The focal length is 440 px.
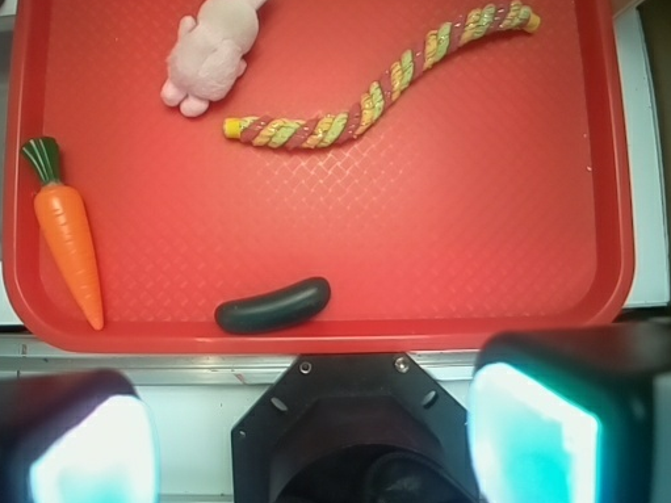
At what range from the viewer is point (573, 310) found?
0.29 m

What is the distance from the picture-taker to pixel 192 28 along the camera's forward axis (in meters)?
0.25

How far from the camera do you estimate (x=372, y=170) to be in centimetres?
28.5

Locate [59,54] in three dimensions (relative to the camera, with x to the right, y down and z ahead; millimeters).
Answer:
(-189, -135, 276)

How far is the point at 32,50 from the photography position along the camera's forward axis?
26.8 cm

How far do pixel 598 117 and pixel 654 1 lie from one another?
0.365 ft

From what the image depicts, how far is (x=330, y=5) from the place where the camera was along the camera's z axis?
0.950 feet

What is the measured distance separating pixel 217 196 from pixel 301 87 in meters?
0.09

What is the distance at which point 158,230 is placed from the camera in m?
0.27

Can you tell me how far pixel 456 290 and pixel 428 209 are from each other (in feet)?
0.18

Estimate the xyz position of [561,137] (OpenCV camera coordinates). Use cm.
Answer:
(15.6, -7.9, 29.7)

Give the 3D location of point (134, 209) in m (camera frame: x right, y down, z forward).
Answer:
(-0.130, -0.027, 0.274)

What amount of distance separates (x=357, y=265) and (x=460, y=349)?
89 mm

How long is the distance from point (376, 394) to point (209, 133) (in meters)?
0.20

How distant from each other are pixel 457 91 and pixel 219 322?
0.717 feet

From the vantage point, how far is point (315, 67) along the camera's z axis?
0.29m

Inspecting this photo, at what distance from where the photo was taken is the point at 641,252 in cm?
31.0

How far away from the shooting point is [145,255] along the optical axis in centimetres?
27.3
